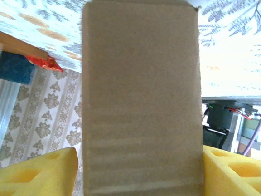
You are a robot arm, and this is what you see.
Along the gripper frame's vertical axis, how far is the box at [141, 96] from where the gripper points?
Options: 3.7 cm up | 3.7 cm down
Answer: 3.7 cm up
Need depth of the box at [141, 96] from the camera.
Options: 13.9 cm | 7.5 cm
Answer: 7.5 cm
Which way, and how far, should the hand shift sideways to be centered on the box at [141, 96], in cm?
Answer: 0.2 cm right
